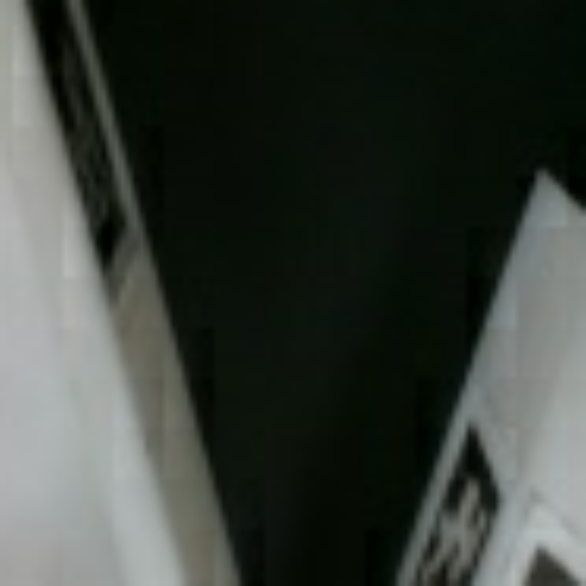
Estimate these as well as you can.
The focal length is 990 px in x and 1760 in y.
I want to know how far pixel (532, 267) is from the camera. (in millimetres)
135mm
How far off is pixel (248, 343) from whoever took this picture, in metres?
0.145m
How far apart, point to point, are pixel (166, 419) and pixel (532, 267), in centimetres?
5.0cm
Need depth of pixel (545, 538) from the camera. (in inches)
4.7in
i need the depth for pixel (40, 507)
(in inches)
5.8in
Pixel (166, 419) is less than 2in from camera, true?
no
